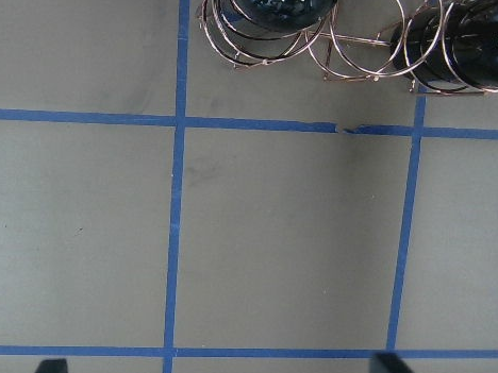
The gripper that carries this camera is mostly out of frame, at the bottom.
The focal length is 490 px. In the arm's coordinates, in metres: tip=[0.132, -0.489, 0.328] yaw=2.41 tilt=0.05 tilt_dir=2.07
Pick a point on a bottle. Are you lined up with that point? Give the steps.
Bottle: pixel (480, 35)
Spot straight below the gripper: (175, 207)
Gap right in the picture: about 0.206 m
Gap up in the picture: about 0.138 m
Picture right, in the arm's axes = (cos(yaw), sin(yaw)) = (cos(2.41), sin(2.41)) = (-0.744, 0.668)
Picture up, in the arm's axes = (-sin(yaw), cos(yaw)) = (-0.668, -0.744)
Move = gap right * picture right + gap up * picture up = 0.206 * (-0.744, 0.668) + 0.138 * (-0.668, -0.744) = (-0.245, 0.035) m
New position = tip + move = (0.132, -0.489) + (-0.245, 0.035) = (-0.113, -0.454) m
Length of the move = sqrt((-0.245)^2 + 0.035^2) = 0.247 m
Lined up (within 0.02 m)? 0.247 >= 0.02, so no
